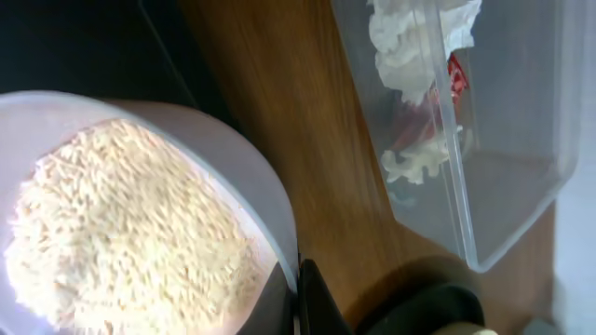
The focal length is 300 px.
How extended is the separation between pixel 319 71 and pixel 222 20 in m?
0.09

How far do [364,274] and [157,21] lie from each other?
304mm

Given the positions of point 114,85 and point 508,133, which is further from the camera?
point 508,133

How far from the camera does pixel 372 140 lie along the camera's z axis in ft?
0.98

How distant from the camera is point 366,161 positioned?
302mm

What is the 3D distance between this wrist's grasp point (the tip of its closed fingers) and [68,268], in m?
0.10

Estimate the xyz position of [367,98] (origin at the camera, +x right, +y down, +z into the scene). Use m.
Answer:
(0.064, -0.065, 0.282)

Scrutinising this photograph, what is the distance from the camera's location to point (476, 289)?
488 mm

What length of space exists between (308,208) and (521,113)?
0.864 ft

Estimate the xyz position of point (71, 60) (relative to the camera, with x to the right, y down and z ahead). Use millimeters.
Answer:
(-130, -61, 171)

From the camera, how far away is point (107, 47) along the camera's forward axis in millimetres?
177

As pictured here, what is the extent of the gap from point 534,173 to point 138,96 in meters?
0.39

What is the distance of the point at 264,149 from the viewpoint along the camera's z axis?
0.803 ft

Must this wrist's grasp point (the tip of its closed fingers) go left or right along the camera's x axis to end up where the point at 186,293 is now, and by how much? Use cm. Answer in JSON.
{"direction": "left", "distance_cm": 4.8}

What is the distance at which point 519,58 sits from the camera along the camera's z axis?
30.7cm

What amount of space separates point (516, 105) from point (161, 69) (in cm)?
35.8

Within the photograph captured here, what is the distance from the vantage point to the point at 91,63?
17.5cm

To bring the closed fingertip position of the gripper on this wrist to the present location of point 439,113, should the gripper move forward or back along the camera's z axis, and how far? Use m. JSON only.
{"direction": "forward", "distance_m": 0.106}

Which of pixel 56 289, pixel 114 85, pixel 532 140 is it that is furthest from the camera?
pixel 532 140

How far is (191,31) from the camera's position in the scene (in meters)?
0.20

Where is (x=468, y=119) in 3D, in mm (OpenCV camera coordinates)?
(210, -60, 371)

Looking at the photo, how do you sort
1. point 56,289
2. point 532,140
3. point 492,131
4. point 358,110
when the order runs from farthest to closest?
point 492,131 > point 532,140 > point 358,110 > point 56,289

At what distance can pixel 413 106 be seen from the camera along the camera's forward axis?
0.27 metres

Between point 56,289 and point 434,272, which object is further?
point 434,272

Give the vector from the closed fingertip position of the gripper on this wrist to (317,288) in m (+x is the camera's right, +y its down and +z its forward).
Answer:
(0.005, -0.005, -0.023)

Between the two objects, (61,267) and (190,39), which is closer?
(61,267)

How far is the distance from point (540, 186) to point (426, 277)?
176mm
